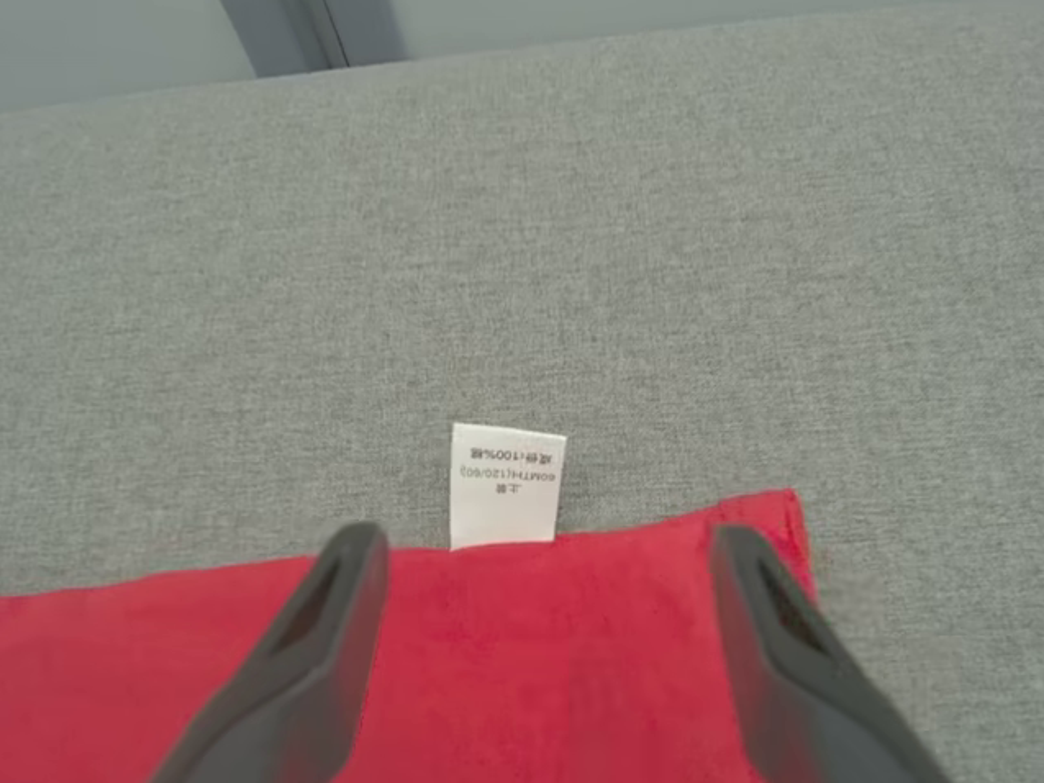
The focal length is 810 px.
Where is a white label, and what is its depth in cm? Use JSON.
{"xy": [507, 485], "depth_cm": 19.4}
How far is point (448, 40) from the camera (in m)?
0.552
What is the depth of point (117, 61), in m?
0.564
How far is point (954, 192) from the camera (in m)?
0.235
